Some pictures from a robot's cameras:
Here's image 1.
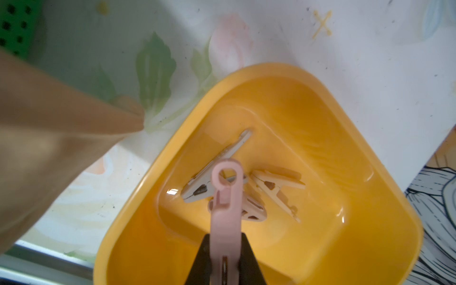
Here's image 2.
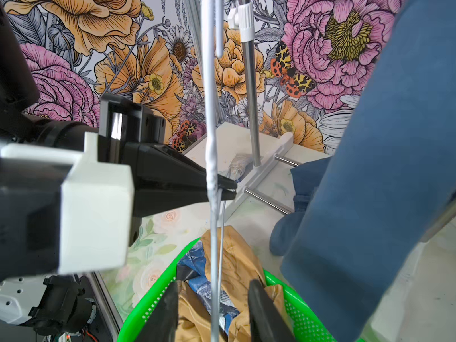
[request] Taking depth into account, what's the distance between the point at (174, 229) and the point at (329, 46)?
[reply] That's roughly 59.8cm.
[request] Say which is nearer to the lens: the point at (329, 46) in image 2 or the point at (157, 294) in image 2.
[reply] I'd say the point at (157, 294) in image 2.
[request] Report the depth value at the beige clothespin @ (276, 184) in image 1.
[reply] The camera is 15.7cm from the beige clothespin @ (276, 184) in image 1.
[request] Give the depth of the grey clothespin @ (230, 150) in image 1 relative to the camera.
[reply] Depth: 14.3cm.
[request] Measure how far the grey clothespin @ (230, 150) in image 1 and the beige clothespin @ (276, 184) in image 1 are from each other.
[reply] 5.8cm
